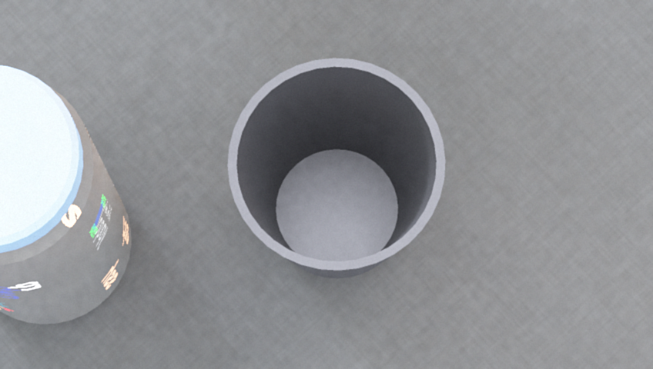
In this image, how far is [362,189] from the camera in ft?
2.67

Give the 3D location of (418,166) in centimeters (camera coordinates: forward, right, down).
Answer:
(76.8, 3.2, -0.6)

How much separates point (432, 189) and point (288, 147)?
0.08 metres

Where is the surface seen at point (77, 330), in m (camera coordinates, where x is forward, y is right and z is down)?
(0.808, -0.092, 0.054)

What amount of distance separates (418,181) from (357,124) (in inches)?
1.42

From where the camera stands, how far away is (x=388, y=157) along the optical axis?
80.1 centimetres

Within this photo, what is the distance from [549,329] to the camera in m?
0.81

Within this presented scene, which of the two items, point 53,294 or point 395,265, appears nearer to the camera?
point 53,294

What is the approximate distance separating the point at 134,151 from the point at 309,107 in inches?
3.28

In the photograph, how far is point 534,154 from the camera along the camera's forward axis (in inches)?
32.30

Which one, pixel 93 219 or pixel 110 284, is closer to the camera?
pixel 93 219

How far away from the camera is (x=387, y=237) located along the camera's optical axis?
2.658ft

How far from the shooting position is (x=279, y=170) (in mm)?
804

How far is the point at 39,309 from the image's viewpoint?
0.77m

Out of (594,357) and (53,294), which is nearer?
(53,294)

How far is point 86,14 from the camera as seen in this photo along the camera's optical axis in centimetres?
83.3

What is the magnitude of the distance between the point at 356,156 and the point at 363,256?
38 mm
